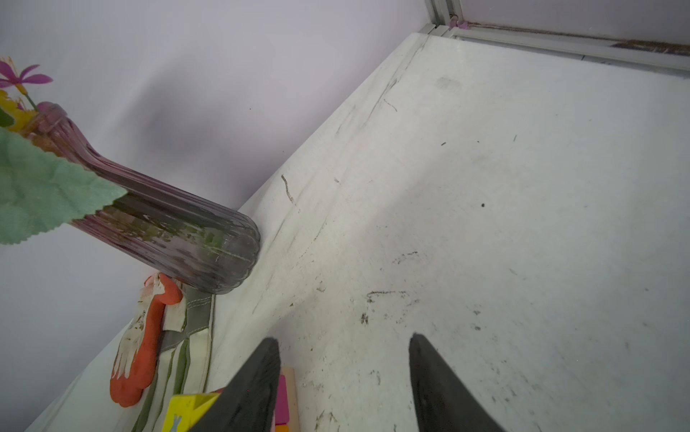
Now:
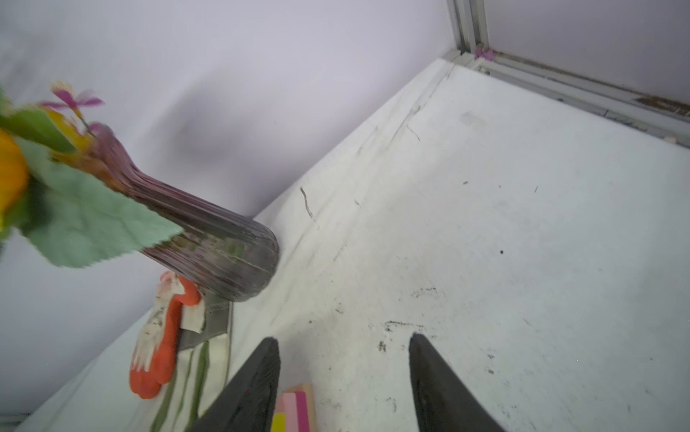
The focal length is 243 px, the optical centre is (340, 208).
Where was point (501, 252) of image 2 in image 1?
[483, 205]
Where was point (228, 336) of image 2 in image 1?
[209, 331]
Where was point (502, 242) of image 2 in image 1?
[483, 195]
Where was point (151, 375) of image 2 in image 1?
[131, 381]
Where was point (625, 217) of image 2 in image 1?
[607, 150]
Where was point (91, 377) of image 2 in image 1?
[75, 394]
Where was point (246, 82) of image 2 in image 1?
[215, 66]
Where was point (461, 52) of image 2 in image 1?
[436, 25]
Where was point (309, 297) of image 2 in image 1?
[290, 280]
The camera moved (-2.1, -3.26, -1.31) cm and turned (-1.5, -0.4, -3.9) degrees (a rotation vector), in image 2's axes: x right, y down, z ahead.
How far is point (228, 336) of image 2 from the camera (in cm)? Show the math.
Match in image 1: (209, 331)
Lens distortion: small, but non-square pixels can throw off triangulation
Depth ≈ 30.7 cm
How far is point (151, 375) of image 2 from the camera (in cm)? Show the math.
Match in image 1: (131, 381)
Lens distortion: small, but non-square pixels can throw off triangulation
Depth ≈ 33.1 cm
